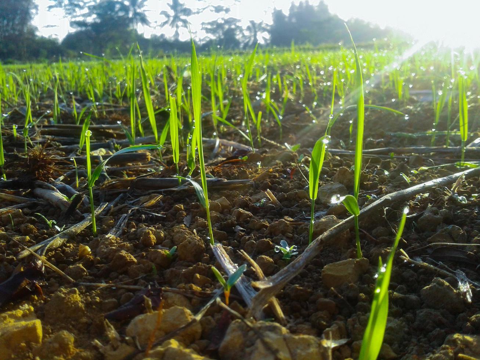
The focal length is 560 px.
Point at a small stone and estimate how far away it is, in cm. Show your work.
Position in the image: (165, 326)
Endpoints: (127, 328), (200, 325)
Size in the image = √((200 - 127)² + (328 - 325)²) = 73 px
Real size ≈ 3.7 cm
Distance = focal length · real size / size in the image = 560 · 3.7 / 73 = 28.4 cm
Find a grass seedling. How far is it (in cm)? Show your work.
Position in the image: (358, 134)
Endpoints: (347, 26), (358, 256)
Size in the image = √((358 - 347)² + (256 - 26)²) = 230 px
Real size ≈ 12.7 cm
Distance = focal length · real size / size in the image = 560 · 12.7 / 230 = 30.9 cm
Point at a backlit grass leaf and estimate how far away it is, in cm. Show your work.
Position in the image: (118, 153)
Endpoints: (89, 177), (158, 145)
Size in the image = √((158 - 89)² + (177 - 145)²) = 76 px
Real size ≈ 5.1 cm
Distance = focal length · real size / size in the image = 560 · 5.1 / 76 = 37.6 cm
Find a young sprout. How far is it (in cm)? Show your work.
Position in the image: (198, 130)
Endpoints: (192, 38), (210, 244)
Size in the image = √((210 - 192)² + (244 - 38)²) = 207 px
Real size ≈ 12.2 cm
Distance = focal length · real size / size in the image = 560 · 12.2 / 207 = 33.0 cm
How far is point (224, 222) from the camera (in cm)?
38.6
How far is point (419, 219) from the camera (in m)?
0.38
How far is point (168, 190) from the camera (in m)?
0.45
